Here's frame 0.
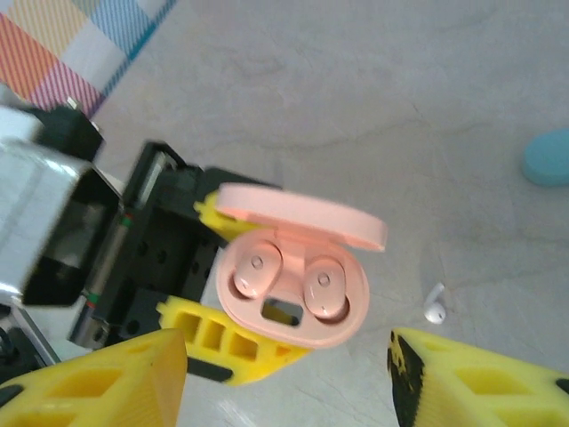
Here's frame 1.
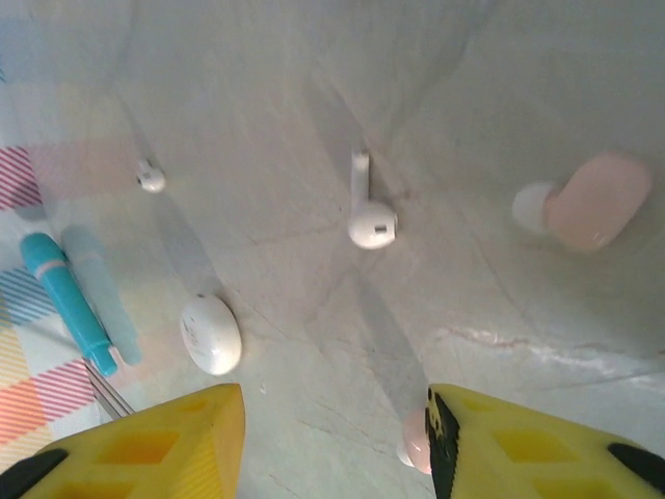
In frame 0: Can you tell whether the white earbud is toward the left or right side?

right

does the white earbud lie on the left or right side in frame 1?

left

